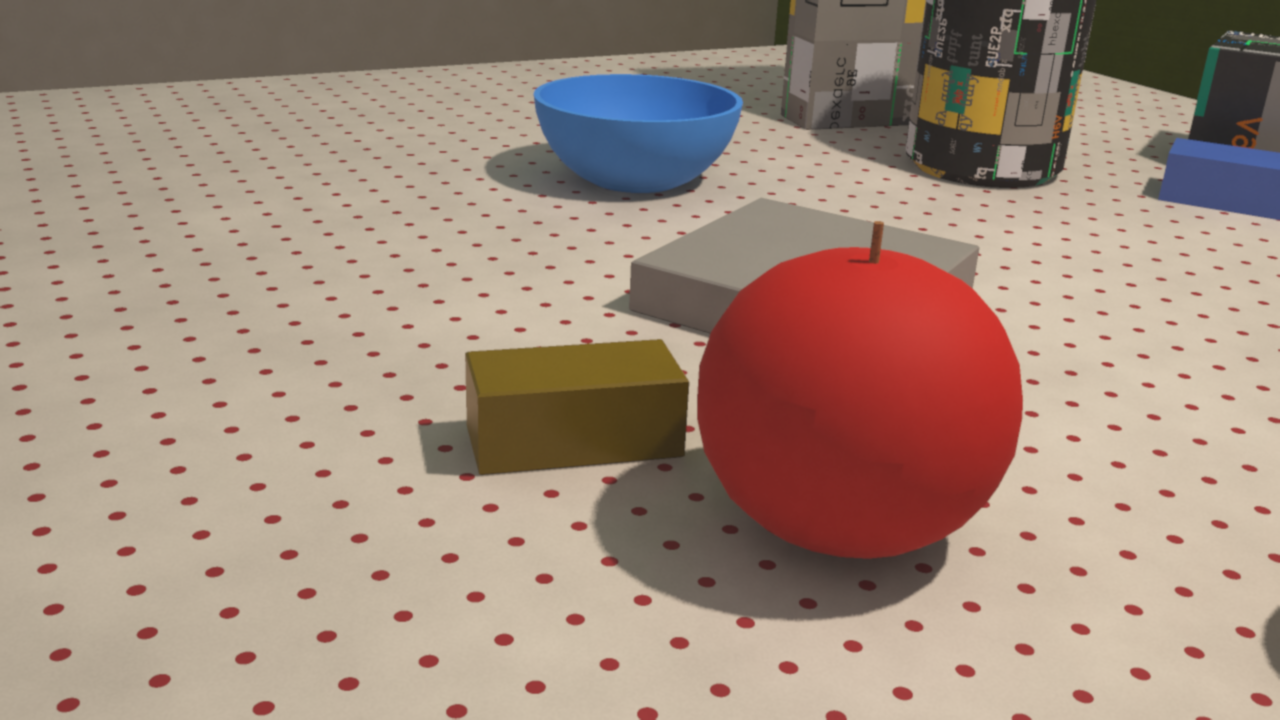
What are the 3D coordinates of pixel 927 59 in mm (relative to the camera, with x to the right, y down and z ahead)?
(150, -157, 634)

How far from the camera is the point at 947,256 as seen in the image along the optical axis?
0.47 meters

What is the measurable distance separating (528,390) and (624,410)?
0.03 meters

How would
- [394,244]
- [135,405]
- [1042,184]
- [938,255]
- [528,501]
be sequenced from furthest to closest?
[1042,184] → [394,244] → [938,255] → [135,405] → [528,501]

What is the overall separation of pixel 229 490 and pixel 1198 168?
50.1 centimetres

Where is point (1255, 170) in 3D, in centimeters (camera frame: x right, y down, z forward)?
(30.5, -9.4, 60.2)

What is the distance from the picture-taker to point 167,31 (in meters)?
2.75

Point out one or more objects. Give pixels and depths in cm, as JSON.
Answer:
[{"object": "bowl", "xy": [636, 142], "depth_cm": 56.3}]

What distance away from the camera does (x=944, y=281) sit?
0.30 meters

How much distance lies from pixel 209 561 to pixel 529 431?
92 mm

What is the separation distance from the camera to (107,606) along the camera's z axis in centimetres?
28.7

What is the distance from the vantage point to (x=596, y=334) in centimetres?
44.3

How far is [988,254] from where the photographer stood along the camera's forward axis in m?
0.54

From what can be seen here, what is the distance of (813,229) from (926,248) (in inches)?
1.82

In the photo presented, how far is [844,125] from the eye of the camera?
29.07 inches

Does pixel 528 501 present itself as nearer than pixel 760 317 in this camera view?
No

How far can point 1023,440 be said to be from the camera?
1.252ft

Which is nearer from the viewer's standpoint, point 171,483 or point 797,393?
point 797,393
